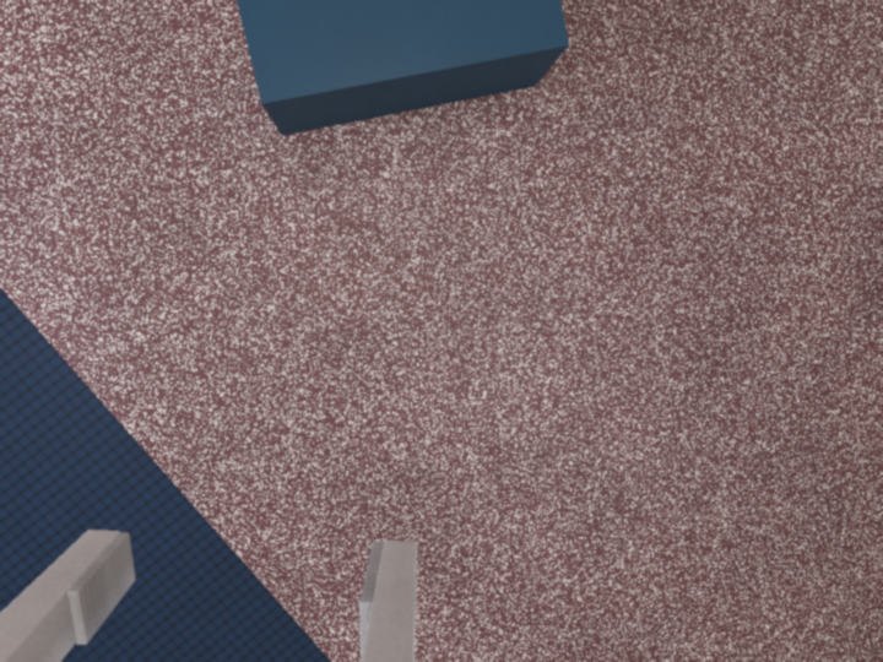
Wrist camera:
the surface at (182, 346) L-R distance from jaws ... Left 4 inches.
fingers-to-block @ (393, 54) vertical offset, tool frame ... Up 5 inches.
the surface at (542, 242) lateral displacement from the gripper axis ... Right 3 inches.
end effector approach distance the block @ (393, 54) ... 8 inches.
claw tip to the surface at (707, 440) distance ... 13 inches.
